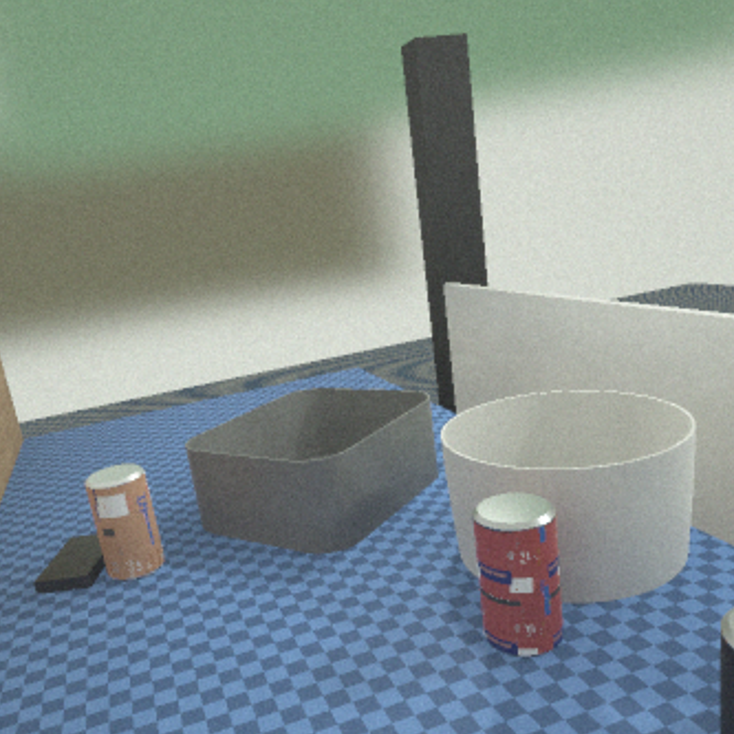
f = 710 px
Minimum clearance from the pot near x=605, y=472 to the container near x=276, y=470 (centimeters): 10
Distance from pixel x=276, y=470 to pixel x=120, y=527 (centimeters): 18
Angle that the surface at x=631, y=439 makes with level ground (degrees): 87
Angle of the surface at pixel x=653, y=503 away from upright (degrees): 3
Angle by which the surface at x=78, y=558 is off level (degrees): 0
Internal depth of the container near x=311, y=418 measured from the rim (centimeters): 11
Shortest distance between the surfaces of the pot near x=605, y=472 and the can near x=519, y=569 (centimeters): 2
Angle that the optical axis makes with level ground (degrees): 13
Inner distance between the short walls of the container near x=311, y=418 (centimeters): 27
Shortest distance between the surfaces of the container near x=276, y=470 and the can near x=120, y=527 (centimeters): 7
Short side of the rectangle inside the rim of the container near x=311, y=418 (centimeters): 24
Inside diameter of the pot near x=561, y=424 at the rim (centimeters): 24
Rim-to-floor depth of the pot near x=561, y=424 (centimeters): 13
